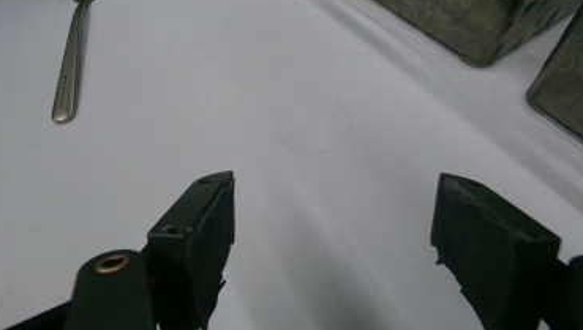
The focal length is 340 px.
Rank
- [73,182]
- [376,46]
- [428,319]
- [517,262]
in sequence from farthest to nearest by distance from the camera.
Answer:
1. [376,46]
2. [73,182]
3. [428,319]
4. [517,262]

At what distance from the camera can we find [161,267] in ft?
0.221

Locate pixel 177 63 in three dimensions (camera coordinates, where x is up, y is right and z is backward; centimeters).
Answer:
(6.5, -7.3, -22.4)

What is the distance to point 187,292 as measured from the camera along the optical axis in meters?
0.068

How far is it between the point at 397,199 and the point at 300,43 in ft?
0.401

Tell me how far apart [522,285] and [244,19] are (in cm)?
23.0

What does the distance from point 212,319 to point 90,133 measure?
5.22 inches

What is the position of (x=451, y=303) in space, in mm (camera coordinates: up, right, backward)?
(-52, 60, -127)

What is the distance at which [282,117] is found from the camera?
0.188 metres

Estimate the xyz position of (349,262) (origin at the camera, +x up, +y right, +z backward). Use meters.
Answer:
(-0.040, 0.024, -0.140)

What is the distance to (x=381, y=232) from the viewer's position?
145 millimetres

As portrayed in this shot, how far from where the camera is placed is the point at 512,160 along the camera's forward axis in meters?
0.156

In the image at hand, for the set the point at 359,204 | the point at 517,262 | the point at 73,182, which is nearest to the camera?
the point at 517,262

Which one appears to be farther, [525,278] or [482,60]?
[482,60]

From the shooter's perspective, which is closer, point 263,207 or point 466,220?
point 466,220

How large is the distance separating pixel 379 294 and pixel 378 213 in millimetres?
34

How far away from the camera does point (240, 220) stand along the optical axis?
0.517 ft

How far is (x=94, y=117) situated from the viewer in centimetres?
20.7

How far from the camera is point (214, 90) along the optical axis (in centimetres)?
20.6

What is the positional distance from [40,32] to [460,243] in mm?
319

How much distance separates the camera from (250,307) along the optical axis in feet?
0.446
